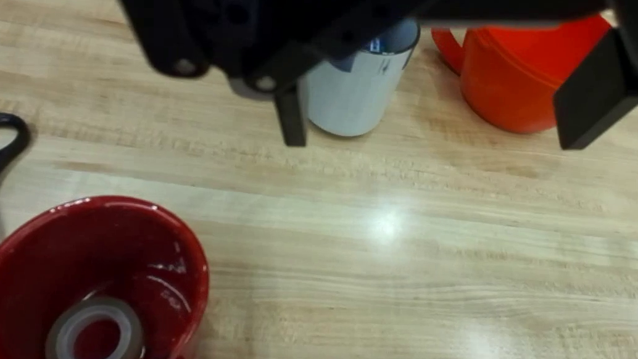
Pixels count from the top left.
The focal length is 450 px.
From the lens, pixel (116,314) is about 21 centimetres away.
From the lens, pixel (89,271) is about 22 centimetres away.
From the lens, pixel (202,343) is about 23 centimetres away.
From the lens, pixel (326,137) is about 32 centimetres away.
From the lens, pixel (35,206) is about 25 centimetres away.
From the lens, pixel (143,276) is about 23 centimetres away.
